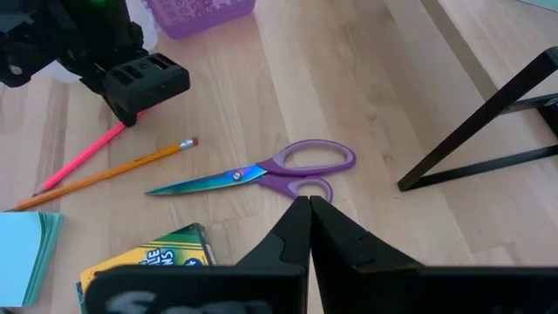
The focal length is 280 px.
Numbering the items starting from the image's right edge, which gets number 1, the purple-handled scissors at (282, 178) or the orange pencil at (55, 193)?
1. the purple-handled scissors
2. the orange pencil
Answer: 1. the purple-handled scissors
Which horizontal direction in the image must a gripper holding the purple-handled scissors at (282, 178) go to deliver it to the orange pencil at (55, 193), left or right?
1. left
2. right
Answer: 1. left
